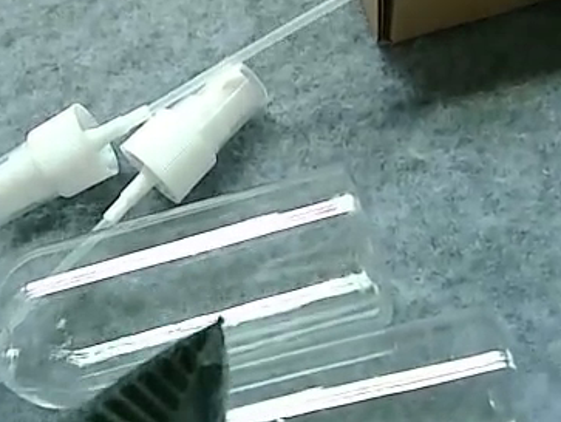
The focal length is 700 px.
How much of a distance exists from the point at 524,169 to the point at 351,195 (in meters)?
0.05

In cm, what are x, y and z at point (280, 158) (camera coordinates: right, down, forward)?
(0.0, -1.5, 20.5)

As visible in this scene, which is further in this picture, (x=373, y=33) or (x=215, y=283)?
(x=373, y=33)

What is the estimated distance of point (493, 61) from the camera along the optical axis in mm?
209

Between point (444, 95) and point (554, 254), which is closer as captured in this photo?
point (554, 254)

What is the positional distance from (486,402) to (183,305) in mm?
82

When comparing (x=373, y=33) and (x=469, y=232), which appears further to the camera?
(x=373, y=33)

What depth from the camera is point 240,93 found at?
19.7 cm

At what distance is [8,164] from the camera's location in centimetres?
19.5

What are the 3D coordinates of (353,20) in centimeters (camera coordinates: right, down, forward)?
(2.2, -5.9, 22.0)

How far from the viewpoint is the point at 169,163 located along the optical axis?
18.8 centimetres

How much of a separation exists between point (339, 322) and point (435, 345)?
0.081 feet

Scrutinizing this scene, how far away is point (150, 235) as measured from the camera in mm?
200

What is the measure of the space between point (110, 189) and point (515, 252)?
0.12 m

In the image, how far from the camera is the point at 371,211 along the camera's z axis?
19.5 cm

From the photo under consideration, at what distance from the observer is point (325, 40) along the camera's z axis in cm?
21.8

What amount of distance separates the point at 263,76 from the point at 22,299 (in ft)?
0.32

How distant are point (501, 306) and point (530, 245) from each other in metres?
0.02

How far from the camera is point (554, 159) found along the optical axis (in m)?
0.20

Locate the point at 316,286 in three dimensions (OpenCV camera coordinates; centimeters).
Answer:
(1.0, 2.0, 18.8)

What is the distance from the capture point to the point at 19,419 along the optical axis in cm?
18.3
